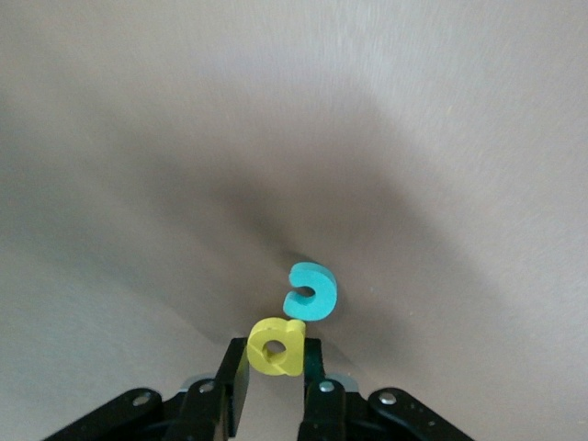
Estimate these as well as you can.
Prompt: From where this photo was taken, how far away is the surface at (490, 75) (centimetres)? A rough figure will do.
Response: Depth: 12 centimetres.

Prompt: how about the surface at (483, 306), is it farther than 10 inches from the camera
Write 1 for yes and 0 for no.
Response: 0

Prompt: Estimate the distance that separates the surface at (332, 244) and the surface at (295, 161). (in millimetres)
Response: roughly 38 millimetres

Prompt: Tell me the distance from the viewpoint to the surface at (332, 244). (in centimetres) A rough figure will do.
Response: Around 15 centimetres.

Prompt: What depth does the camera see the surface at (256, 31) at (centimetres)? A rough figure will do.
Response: Roughly 13 centimetres from the viewpoint.

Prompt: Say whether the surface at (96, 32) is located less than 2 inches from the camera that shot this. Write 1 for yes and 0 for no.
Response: 0

